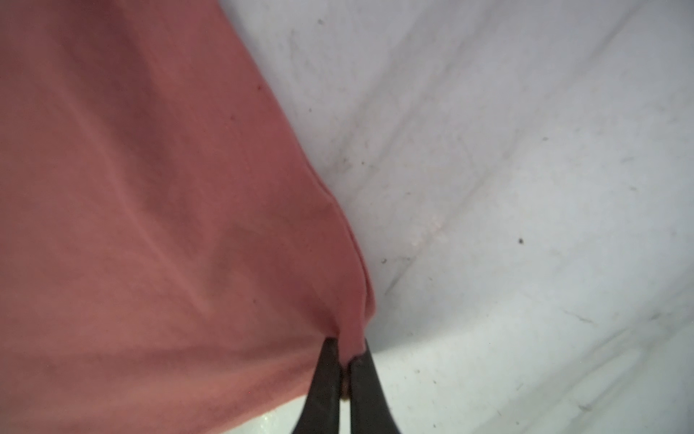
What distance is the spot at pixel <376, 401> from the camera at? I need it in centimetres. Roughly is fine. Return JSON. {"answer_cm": 6}
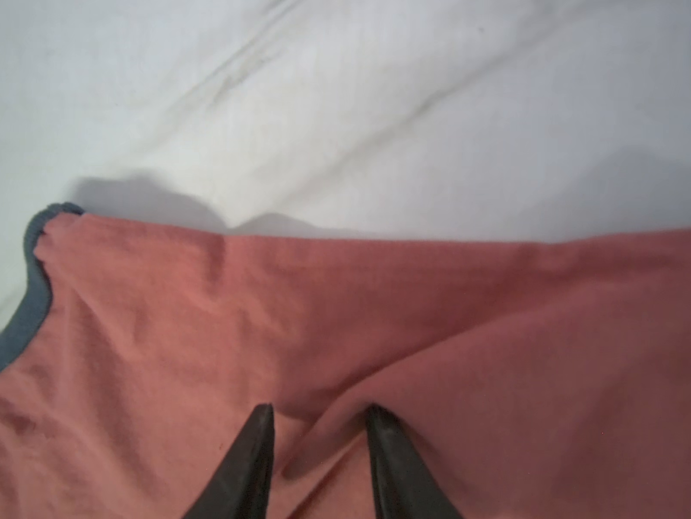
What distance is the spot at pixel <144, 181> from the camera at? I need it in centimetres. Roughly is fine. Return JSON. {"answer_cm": 11}
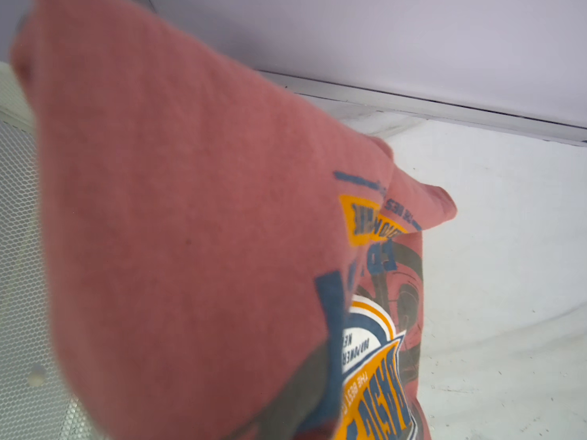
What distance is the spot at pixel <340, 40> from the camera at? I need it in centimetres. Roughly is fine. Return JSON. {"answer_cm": 27}
